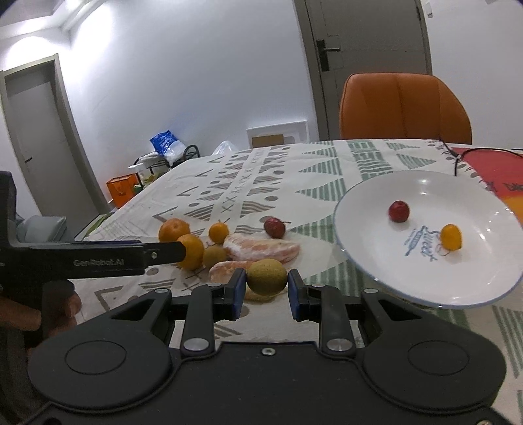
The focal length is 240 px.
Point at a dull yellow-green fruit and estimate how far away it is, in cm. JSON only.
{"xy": [265, 275], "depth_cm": 12.9}
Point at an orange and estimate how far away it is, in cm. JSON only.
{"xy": [193, 245], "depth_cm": 24.6}
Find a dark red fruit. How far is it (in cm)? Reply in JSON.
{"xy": [398, 211], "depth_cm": 23.8}
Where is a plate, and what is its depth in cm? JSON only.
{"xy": [405, 257], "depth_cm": 20.1}
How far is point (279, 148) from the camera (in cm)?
55.0
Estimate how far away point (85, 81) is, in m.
1.748
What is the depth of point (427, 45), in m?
1.065
